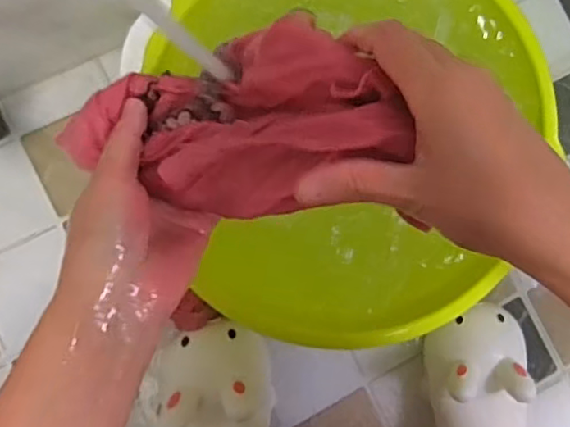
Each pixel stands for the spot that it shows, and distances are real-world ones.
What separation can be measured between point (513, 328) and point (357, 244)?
207mm

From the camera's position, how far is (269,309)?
54.7cm

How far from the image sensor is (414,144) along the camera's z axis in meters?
0.266

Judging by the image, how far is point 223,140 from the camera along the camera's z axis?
0.323 metres

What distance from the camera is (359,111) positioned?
0.903 ft

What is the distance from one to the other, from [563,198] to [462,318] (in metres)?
0.394

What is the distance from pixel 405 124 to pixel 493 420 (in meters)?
0.424

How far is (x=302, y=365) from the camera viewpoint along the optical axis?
0.660 m

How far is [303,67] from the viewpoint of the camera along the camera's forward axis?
0.287 m

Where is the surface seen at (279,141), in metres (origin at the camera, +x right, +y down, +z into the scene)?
(-0.001, -0.037, 0.300)

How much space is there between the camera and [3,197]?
2.213ft

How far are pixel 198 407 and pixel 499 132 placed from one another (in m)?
0.451

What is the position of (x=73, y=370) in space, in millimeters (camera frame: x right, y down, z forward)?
(-98, 74, 328)

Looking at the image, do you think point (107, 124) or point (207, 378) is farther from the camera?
point (207, 378)

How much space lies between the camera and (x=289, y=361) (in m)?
0.659

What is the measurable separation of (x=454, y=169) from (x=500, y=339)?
1.355 ft

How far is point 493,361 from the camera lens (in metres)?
0.586

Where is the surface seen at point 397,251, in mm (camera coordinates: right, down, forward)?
(106, 34, 536)

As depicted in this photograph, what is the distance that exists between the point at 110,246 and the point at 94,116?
0.084 m
